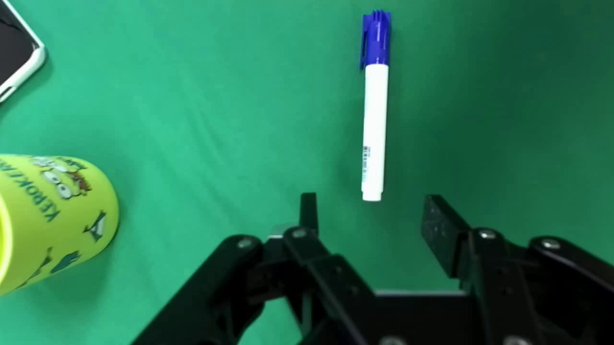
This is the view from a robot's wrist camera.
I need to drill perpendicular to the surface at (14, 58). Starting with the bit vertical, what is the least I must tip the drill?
About 3°.
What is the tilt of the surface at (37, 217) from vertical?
About 3°.
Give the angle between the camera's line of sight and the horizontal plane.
About 85°.
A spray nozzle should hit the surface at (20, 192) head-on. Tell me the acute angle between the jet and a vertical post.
About 90°.
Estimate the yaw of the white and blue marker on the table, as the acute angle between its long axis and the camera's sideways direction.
About 88°.
